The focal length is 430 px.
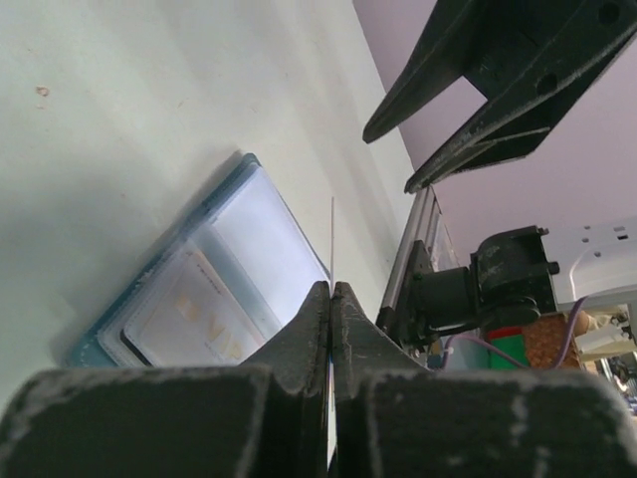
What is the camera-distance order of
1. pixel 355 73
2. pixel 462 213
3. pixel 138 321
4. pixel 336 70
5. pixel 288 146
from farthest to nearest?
pixel 462 213, pixel 355 73, pixel 336 70, pixel 288 146, pixel 138 321

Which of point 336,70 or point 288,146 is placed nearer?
point 288,146

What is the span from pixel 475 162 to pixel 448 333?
27.7cm

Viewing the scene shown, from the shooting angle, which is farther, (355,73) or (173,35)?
(355,73)

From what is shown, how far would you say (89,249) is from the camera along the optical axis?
0.163 meters

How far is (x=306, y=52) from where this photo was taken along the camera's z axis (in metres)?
0.396

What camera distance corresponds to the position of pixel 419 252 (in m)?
0.536

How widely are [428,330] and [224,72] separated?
331 millimetres

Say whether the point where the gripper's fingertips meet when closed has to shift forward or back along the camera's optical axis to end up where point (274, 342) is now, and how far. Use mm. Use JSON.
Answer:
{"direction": "back", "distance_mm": 56}

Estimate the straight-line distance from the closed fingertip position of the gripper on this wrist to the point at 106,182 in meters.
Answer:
0.103

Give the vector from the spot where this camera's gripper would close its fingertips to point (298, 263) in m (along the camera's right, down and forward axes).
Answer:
(-0.017, -0.003, 0.116)

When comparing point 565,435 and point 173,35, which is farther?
point 173,35

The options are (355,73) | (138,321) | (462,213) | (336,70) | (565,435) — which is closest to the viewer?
(565,435)

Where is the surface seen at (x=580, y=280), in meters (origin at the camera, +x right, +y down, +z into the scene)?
(0.243, 0.038, 0.383)

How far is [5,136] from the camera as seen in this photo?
14.7 centimetres

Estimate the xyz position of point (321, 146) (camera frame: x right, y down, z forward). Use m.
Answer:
(0.004, -0.081, 0.377)

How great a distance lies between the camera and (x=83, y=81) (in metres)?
0.179

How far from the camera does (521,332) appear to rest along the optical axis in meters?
0.755

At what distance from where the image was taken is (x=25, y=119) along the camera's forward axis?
0.154 metres

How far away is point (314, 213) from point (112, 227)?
17.8 cm

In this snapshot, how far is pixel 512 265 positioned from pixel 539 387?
0.415 meters

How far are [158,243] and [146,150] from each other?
44 millimetres

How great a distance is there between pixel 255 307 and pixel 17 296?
106 millimetres

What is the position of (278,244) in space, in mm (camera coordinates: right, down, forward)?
(-23, 3, 250)

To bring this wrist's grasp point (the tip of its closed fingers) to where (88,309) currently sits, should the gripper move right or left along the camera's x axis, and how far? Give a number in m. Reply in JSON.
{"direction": "left", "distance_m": 0.088}

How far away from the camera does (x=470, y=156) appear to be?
230mm

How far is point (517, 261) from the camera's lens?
0.410m
